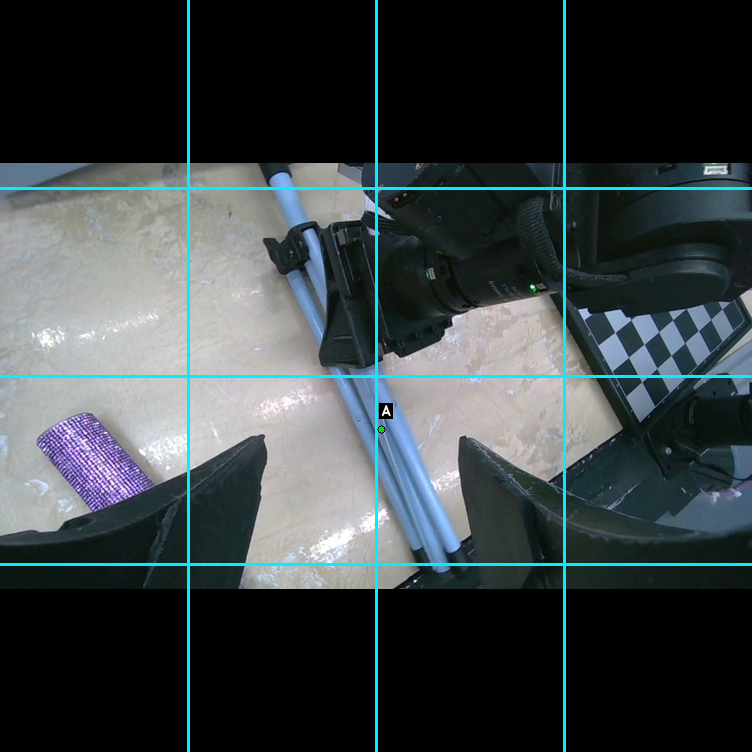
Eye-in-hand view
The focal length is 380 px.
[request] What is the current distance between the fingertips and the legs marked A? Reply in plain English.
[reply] The legs marked A lies roughly 7.3 inches from the fingertips.
